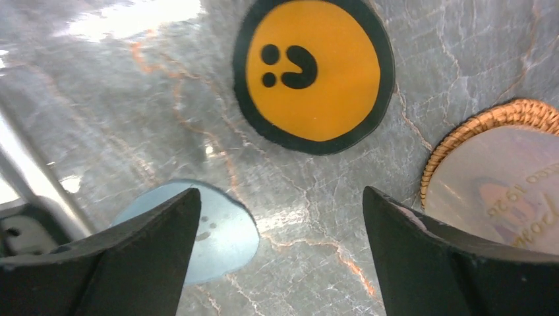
Camera view: the orange coaster near column 525, row 112 left or right of the gripper?
right
i need the depth for the orange coaster near column 525, row 112
I need it in m. Number only.
0.167
